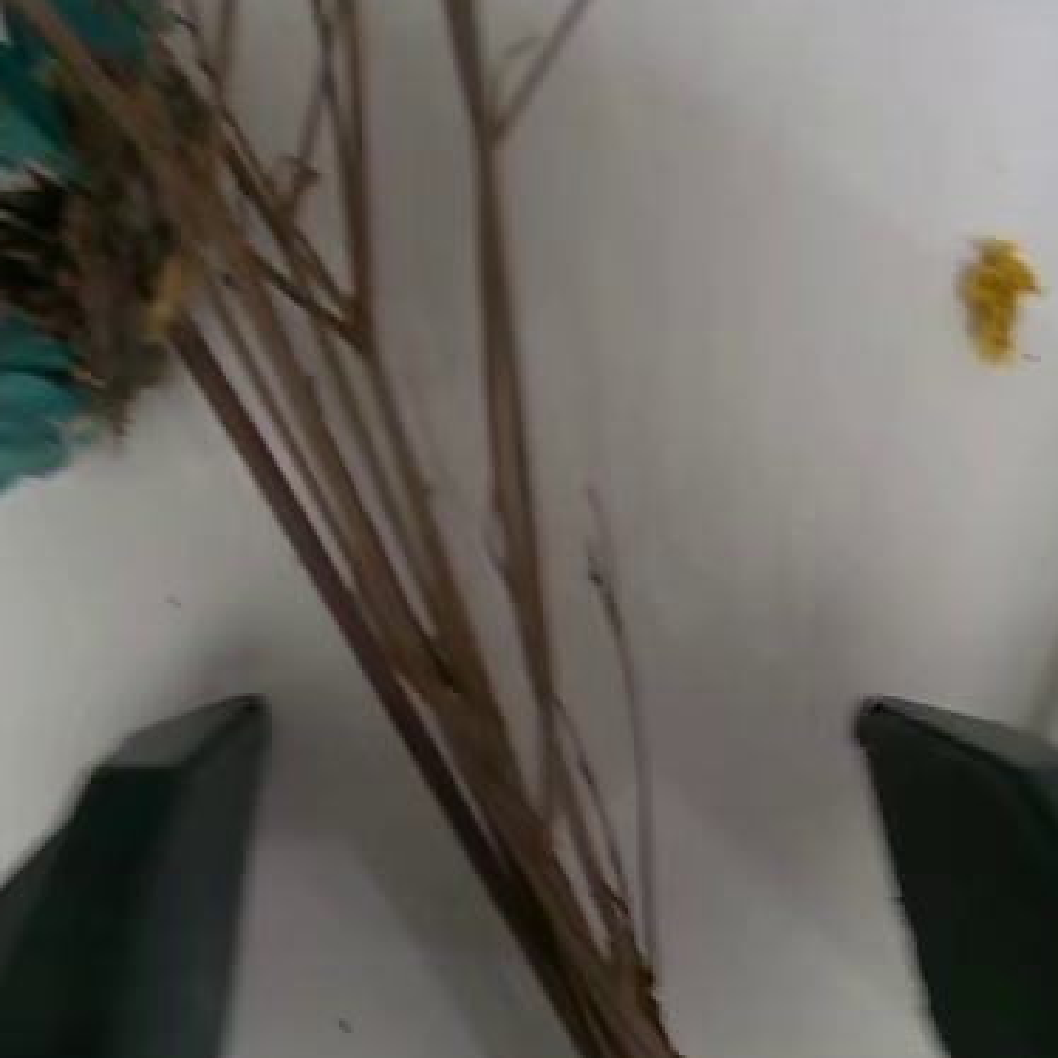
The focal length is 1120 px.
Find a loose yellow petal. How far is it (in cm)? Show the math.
Location: (997, 292)
Opposite edges: (976, 347), (1016, 250)
Size in pixels = √((1016 - 976)² + (347 - 250)²) = 105 px
Actual size ≈ 1.3 cm
Distance from the camera = focal length × actual size / size in pixels = 1120 × 1.3 / 105 = 13.9 cm
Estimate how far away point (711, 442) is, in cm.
12.6
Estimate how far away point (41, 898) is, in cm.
7.3
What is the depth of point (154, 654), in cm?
10.9
